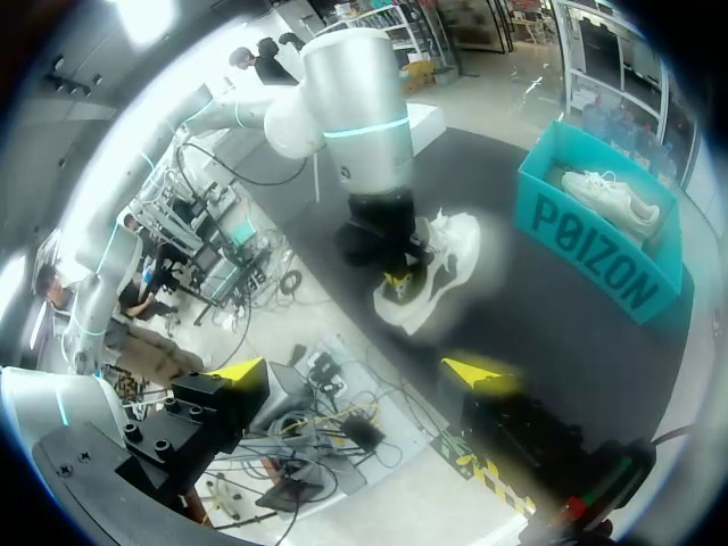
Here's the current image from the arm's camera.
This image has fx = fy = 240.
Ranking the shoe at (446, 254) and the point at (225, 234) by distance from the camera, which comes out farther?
the point at (225, 234)
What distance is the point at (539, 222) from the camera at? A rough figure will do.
37 centimeters
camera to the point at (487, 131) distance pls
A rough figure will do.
166 centimeters
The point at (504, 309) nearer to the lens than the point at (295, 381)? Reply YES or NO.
YES
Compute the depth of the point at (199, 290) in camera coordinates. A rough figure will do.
181 centimeters
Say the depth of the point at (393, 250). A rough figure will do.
33 centimeters
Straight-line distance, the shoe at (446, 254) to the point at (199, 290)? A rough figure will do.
209 centimeters
